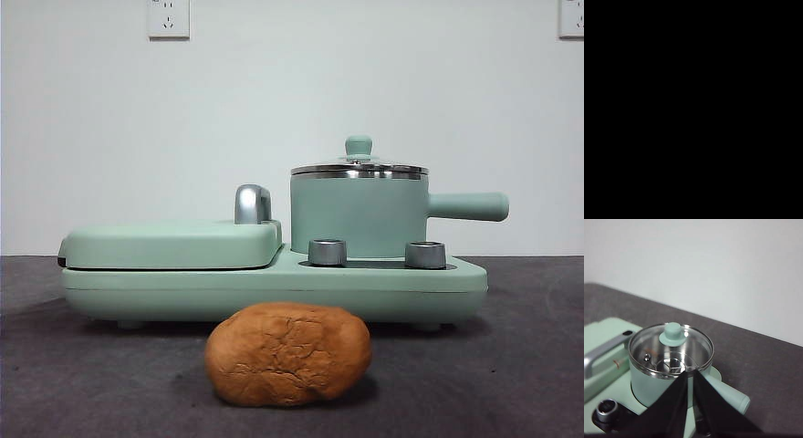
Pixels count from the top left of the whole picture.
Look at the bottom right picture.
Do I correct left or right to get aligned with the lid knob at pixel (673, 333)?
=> left
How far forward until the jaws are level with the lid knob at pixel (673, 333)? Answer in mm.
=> About 225 mm.
